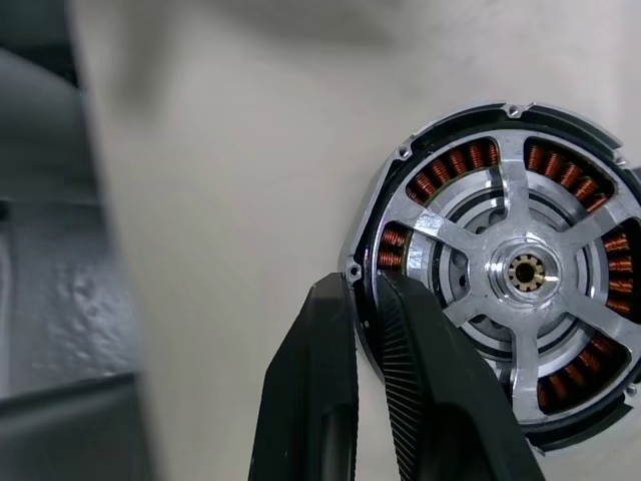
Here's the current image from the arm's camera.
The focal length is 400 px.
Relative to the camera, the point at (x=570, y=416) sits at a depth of 10.1 cm.
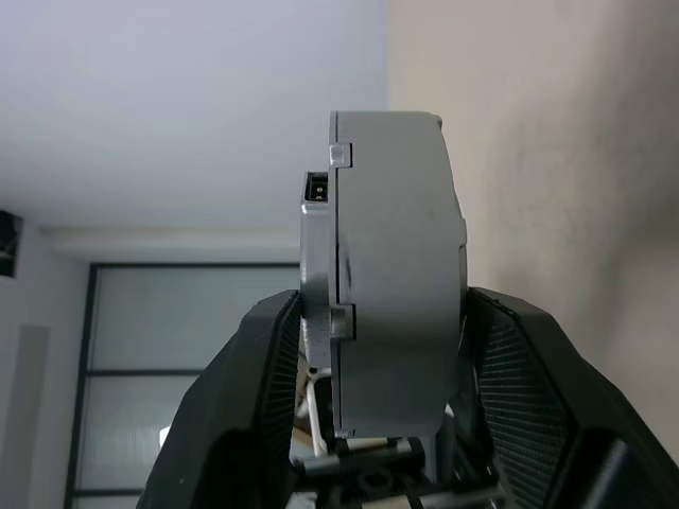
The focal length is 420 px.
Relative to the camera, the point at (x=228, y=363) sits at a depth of 6.9 cm.
